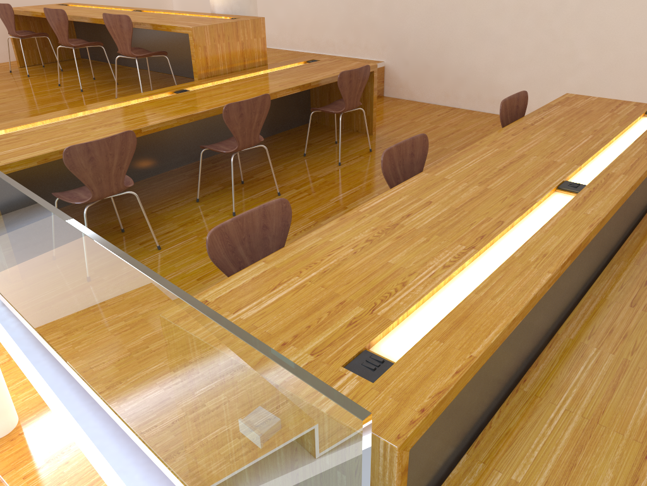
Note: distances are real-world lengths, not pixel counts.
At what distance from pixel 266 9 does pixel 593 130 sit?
5.07 m

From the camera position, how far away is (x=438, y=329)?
4.74 ft

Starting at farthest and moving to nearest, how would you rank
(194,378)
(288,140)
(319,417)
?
(288,140), (194,378), (319,417)

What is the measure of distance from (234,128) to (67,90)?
2.64 m

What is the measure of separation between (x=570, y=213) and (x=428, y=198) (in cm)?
52

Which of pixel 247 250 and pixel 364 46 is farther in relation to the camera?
pixel 364 46

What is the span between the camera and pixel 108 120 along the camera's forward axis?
3312mm

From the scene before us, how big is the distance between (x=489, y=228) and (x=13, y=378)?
21.4 ft

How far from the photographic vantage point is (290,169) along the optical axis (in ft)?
14.0

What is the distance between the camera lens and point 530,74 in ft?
17.0

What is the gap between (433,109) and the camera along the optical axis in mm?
5733

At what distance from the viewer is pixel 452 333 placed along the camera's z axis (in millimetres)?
1429

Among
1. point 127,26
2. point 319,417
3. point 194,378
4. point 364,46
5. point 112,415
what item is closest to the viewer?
point 319,417

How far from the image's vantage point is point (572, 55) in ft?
16.0

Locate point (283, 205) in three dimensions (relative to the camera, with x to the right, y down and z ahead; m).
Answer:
(-0.14, -0.13, 2.01)

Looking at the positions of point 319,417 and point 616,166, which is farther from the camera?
point 616,166

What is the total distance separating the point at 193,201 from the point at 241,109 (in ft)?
2.54

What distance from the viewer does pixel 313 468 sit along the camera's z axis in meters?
1.13

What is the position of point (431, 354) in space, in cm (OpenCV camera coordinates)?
(26, 27, 136)

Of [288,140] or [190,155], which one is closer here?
[190,155]

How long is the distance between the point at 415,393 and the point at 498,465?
1.31 feet

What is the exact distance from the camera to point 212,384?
52.6 inches

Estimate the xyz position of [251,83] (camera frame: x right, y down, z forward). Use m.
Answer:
(-0.53, -1.17, 4.14)
